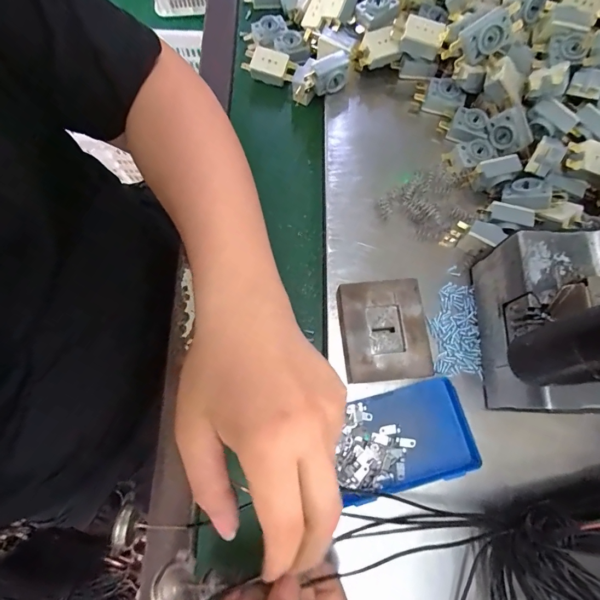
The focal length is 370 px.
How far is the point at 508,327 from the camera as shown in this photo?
0.879 feet

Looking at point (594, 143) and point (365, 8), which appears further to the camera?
point (365, 8)

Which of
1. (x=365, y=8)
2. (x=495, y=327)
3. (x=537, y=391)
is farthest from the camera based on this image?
(x=365, y=8)

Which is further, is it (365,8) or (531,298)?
(365,8)

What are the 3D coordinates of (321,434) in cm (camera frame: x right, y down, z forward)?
(1.1, 6.7, 18.6)

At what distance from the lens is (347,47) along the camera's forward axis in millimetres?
368

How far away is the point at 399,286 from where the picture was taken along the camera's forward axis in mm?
300

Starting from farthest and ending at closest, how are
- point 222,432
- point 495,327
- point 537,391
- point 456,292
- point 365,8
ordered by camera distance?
1. point 365,8
2. point 456,292
3. point 495,327
4. point 537,391
5. point 222,432

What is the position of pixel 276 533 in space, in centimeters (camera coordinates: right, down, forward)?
(-1.1, 10.9, 17.4)

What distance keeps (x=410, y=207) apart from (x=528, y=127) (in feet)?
0.409

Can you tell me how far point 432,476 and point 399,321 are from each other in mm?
119

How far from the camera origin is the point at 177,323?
1.110 ft

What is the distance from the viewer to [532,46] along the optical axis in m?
0.333

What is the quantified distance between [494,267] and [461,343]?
0.221ft

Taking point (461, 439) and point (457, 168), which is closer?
point (461, 439)

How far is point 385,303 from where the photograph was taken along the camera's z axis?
0.298m

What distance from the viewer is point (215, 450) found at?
195 millimetres

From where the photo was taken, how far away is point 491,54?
12.94 inches

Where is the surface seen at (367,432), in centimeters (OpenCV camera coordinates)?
(5.3, 10.3, 29.0)

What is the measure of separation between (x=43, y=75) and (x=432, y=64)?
33.2 centimetres

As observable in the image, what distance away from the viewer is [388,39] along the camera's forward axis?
0.359 meters

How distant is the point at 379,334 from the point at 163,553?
0.240 metres

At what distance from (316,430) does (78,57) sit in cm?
27.7
